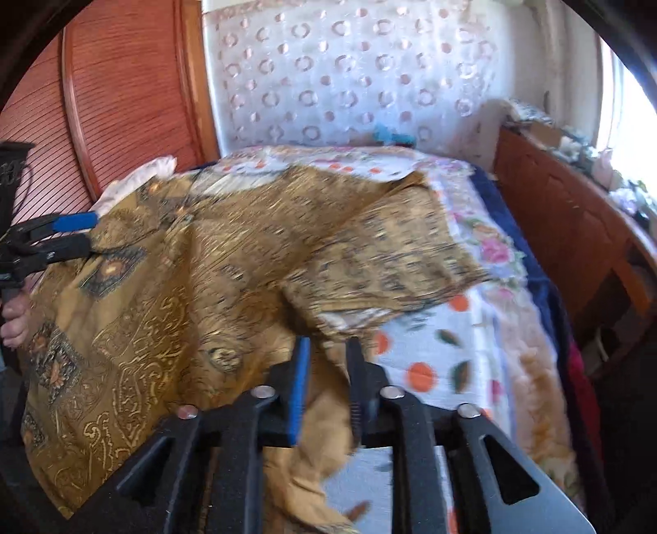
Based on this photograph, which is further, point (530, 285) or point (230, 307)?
point (530, 285)

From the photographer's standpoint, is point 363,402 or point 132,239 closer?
point 363,402

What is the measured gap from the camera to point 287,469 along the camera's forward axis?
104mm

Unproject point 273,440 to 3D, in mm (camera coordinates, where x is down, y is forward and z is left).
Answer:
(47, 64, 15)

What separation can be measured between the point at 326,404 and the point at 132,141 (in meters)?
1.199

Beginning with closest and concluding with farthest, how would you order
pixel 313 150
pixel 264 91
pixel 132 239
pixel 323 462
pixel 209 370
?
pixel 323 462 → pixel 209 370 → pixel 132 239 → pixel 313 150 → pixel 264 91

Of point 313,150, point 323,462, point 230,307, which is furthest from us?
point 313,150

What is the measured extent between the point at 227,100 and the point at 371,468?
2.452m

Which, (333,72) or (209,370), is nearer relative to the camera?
(209,370)

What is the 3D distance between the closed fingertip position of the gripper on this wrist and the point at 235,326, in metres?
0.079

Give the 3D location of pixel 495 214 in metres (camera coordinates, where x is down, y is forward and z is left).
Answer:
(-0.253, 0.788, -0.638)

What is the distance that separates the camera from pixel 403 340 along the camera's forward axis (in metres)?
0.170

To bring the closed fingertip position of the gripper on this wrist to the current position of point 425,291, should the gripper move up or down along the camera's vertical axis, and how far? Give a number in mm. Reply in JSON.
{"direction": "up", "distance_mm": 29}

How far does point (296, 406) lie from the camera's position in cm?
7.3

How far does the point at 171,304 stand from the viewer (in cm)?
20.9

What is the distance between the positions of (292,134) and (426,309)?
6.920 feet

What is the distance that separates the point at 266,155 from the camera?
1.239 m

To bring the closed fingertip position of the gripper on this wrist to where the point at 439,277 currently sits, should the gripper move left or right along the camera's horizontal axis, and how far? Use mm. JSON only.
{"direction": "right", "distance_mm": 93}

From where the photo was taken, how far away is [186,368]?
160 millimetres

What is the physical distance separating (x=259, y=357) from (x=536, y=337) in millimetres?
570

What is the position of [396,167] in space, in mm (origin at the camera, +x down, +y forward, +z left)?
(-527, 1072, -327)

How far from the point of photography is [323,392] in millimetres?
150

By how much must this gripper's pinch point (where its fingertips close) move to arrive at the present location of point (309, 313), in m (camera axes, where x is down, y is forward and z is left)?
(-0.014, 0.052, 0.013)

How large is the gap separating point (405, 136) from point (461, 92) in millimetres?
597

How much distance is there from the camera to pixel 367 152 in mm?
1218

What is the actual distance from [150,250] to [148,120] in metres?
1.014

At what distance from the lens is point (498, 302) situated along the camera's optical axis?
0.483 m
